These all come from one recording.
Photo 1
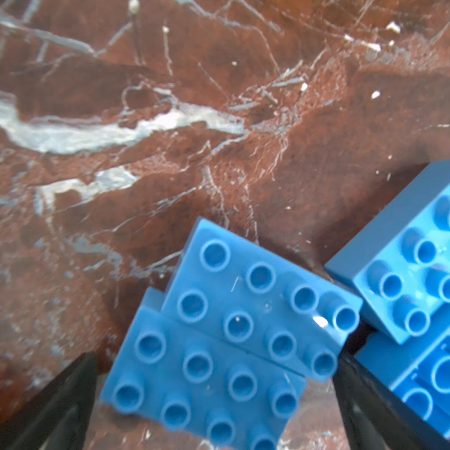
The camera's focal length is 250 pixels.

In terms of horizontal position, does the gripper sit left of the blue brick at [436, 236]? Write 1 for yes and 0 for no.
1
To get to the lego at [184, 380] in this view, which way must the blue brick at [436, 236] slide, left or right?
left
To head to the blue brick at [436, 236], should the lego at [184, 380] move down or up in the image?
up
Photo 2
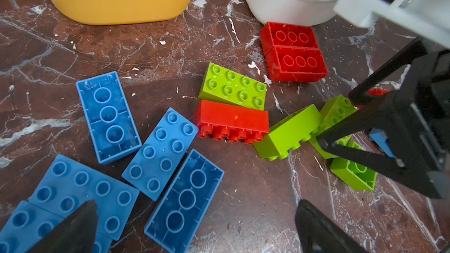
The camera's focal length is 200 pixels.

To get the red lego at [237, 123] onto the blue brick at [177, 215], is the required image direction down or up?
down
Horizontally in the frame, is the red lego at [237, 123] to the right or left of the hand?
right
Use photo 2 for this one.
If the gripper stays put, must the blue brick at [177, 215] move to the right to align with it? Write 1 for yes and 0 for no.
1
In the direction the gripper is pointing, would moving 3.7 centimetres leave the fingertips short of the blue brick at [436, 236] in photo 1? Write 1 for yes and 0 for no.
0
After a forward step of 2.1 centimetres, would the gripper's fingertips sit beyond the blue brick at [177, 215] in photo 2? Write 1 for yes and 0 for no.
0
